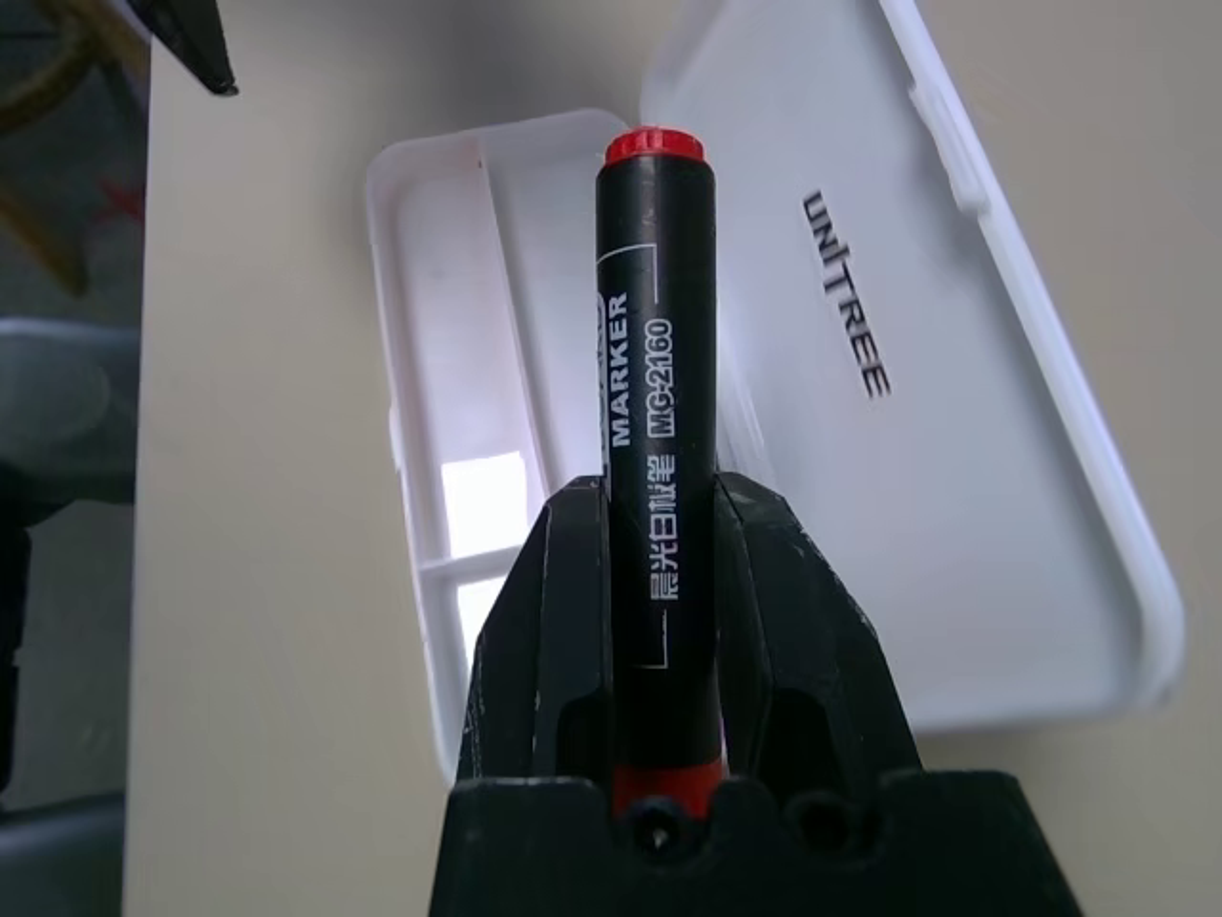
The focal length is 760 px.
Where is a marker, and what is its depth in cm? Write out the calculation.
Pixel: (655, 180)
Edges: (604, 472), (713, 471)
Apparent span = √((713 − 604)² + (472 − 471)²) = 109 px
Physical span ≈ 1.6 cm
Depth = focal length × physical span ÷ apparent span = 760 × 1.6 ÷ 109 = 11.2 cm
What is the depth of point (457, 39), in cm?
26.5
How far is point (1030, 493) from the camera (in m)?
0.131
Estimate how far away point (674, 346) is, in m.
0.113
